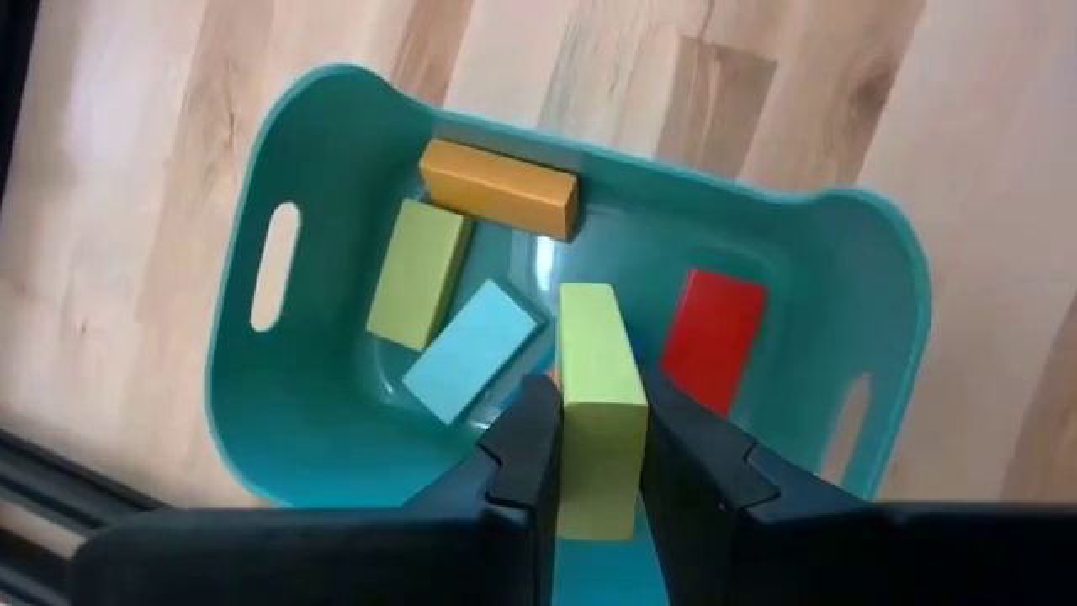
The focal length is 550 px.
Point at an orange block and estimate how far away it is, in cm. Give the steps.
Pixel: (514, 192)
Endpoints: (420, 167), (575, 209)
Apparent size = √((575 - 420)² + (209 - 167)²) = 161 px
Physical size ≈ 6.3 cm
Depth = focal length × physical size / apparent size = 550 × 6.3 / 161 = 21.5 cm
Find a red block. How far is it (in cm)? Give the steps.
Pixel: (724, 302)
Endpoints: (672, 326), (748, 352)
Apparent size = √((748 - 672)² + (352 - 326)²) = 80 px
Physical size ≈ 3.1 cm
Depth = focal length × physical size / apparent size = 550 × 3.1 / 80 = 21.3 cm
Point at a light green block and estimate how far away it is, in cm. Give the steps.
Pixel: (431, 229)
Endpoints: (396, 342), (439, 209)
Apparent size = √((439 - 396)² + (342 - 209)²) = 140 px
Physical size ≈ 6.0 cm
Depth = focal length × physical size / apparent size = 550 × 6.0 / 140 = 23.6 cm
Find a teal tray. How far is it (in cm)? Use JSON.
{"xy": [330, 440], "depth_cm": 22.0}
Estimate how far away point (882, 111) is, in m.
0.21
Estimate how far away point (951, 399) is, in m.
0.21
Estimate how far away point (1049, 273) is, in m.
0.20
